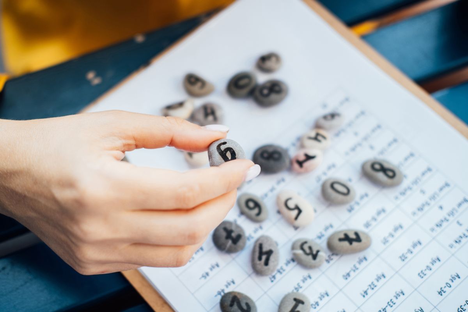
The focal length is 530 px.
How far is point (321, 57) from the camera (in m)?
0.345
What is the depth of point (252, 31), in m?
0.356
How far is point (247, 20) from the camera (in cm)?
35.7
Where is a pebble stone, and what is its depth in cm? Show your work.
Pixel: (348, 241)
Endpoints: (327, 243), (370, 240)
Span in pixels = sqrt((370 - 327)^2 + (243 - 240)^2) = 43 px
True span ≈ 2.4 cm
Depth = focal length * true span / span in pixels = 530 * 2.4 / 43 = 29.6 cm
